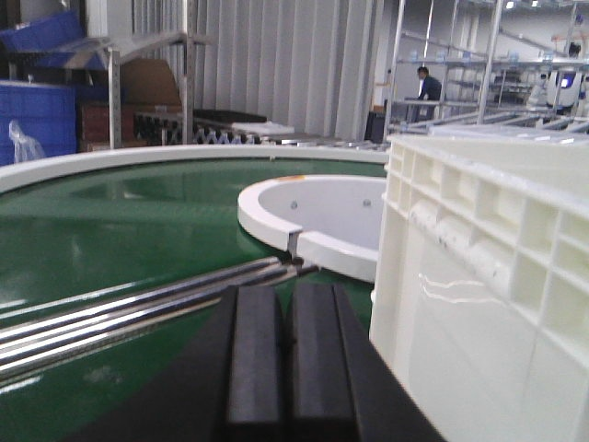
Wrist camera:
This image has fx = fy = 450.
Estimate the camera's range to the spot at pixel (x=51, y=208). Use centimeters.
87.6 centimeters.

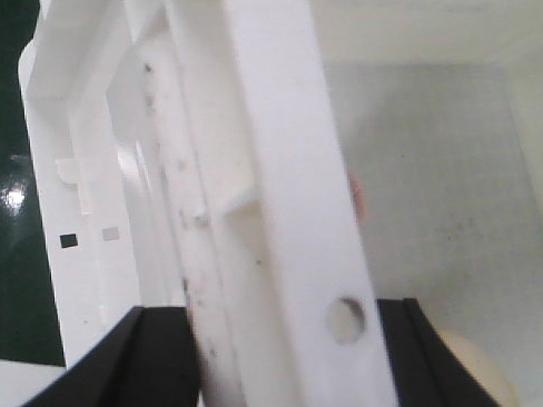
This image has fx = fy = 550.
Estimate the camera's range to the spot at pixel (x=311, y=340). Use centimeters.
6.9 centimeters.

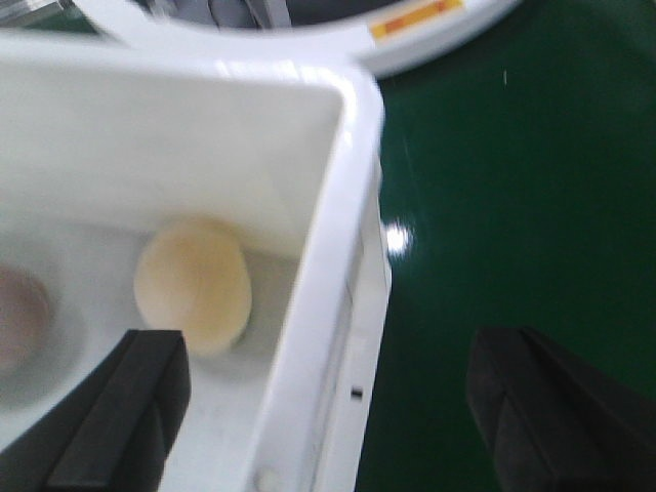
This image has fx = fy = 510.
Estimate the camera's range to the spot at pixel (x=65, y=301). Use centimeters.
38.9 centimeters.

